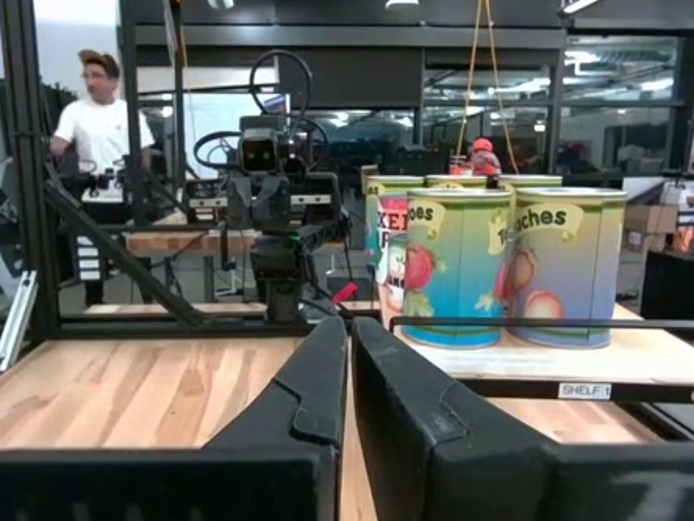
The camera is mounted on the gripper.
Estimate how far from the lens the spot at [38, 427] is. Roughly is fine.
Answer:
Around 49 cm
how far apart the spot at [96, 13] and the spot at [361, 379]
Roughly is fine.
Answer:
Around 446 cm
Give me the depth of the spot at [565, 280]. Roughly is fine.
Answer:
Around 32 cm
Please compute the straight-line distance between the spot at [266, 268] and the spot at [63, 443]. Roughly is fine.
Answer:
Around 37 cm
How do the spot at [266, 268] and the spot at [96, 13] compare, which is closer to the camera?
Answer:
The spot at [266, 268]
What's the 3D distance the spot at [38, 427] to the spot at [474, 518]? Roughly is fine.
Answer:
Around 57 cm
How far back from the lens is the spot at [63, 443]? Roughly is fine.
Answer:
Around 46 cm
